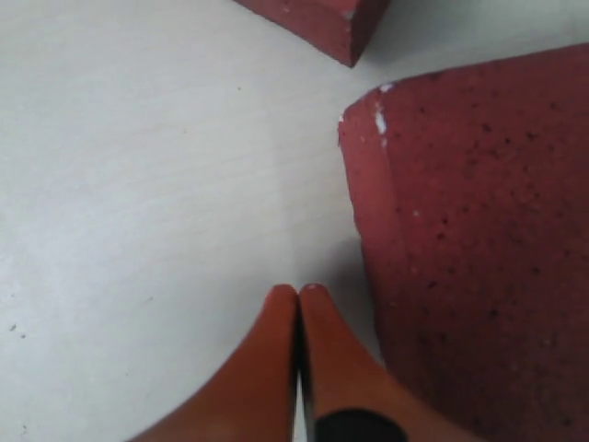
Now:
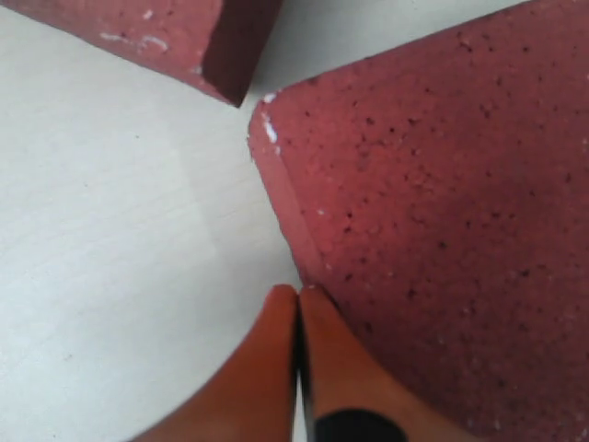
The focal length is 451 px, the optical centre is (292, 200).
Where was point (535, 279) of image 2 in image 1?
out of view
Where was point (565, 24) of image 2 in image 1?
out of view
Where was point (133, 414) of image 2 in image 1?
[213, 369]
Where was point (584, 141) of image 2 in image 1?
out of view
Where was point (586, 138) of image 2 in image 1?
out of view
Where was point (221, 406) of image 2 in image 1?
on the gripper
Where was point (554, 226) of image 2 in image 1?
out of view
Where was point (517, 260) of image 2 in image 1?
out of view
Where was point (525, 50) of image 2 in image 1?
out of view
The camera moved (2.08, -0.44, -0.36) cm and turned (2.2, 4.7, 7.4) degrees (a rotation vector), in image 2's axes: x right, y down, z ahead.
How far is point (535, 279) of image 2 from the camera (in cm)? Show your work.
Match in image 1: out of view, so can't triangulate
Estimated depth: about 10.8 cm
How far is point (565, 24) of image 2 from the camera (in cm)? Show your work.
Match in image 1: out of view, so can't triangulate
Estimated depth: about 11.1 cm
